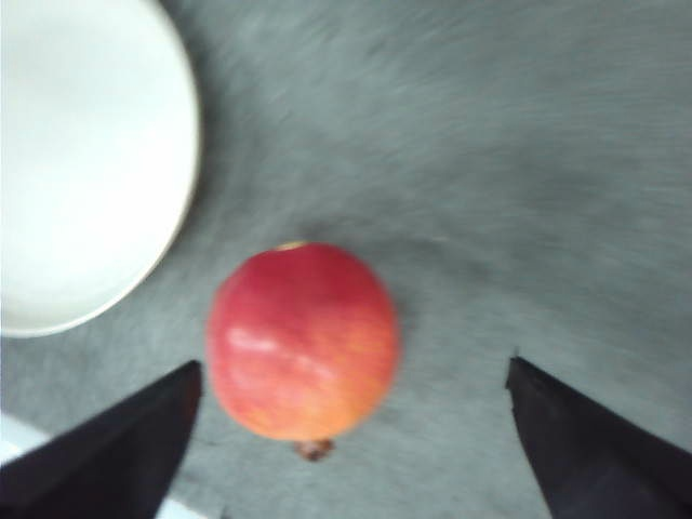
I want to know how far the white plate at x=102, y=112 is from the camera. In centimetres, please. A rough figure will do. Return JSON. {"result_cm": 27}
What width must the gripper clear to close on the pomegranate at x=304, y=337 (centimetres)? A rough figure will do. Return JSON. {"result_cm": 7}
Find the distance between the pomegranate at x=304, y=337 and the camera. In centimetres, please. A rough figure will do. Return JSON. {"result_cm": 17}
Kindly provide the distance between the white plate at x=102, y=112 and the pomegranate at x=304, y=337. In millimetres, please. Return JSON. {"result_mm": 192}
